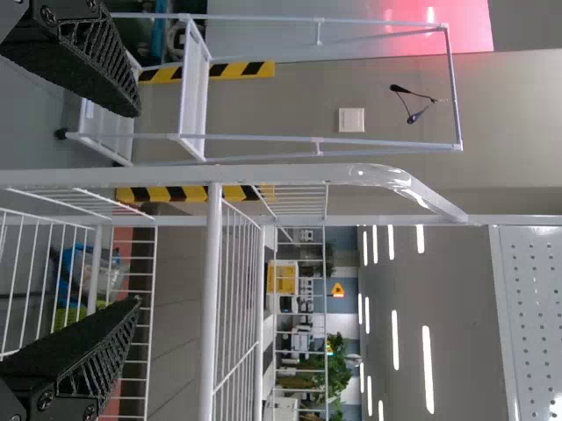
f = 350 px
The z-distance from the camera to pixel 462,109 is 5.2ft.
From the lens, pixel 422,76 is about 5.4ft away.
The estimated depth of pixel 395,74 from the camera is 5.5ft.
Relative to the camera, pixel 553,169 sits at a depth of 4.8ft.
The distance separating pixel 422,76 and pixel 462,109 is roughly 0.8ft.
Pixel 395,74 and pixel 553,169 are 2.7ft apart.
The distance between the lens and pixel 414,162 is 5.1ft.
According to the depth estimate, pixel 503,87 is 5.2ft from the camera.
